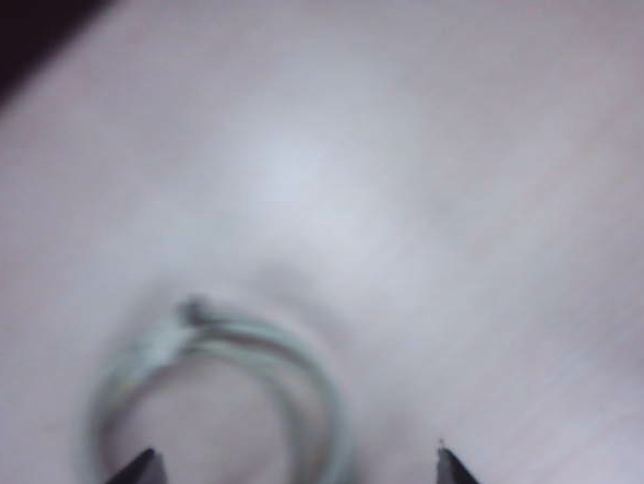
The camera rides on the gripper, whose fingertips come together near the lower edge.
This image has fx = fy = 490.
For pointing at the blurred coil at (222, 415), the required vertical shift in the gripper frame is down.
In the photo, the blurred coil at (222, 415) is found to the left of the gripper.
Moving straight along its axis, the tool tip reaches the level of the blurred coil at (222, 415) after 4.0 cm.
